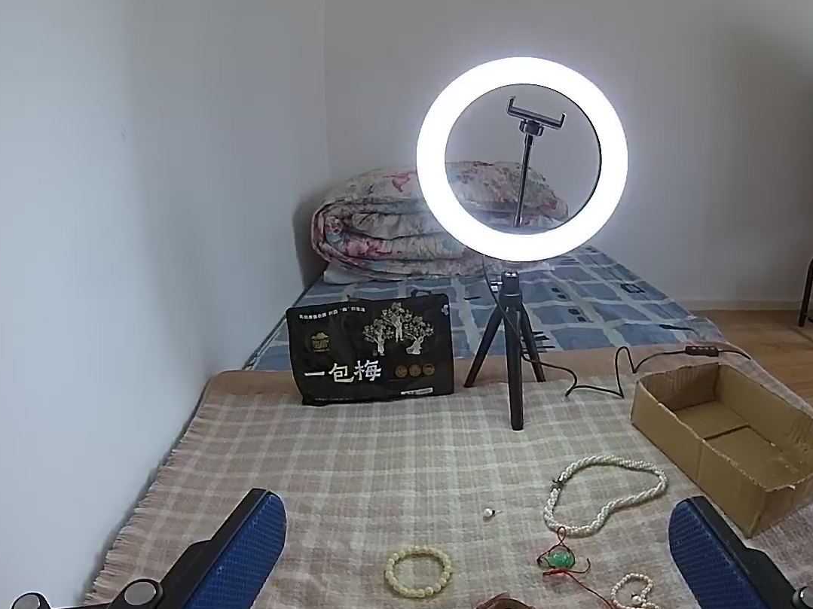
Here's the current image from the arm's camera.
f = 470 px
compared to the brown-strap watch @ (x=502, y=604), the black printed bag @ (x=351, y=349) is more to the left in this shot.
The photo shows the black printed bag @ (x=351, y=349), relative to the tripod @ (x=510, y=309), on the left.
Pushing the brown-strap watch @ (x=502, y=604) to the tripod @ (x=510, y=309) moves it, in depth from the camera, farther
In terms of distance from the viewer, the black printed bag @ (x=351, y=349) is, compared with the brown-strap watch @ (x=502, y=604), farther.
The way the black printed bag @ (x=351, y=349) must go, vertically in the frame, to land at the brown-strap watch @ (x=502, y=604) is down.
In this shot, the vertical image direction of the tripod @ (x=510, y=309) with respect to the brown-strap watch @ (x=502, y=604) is up.
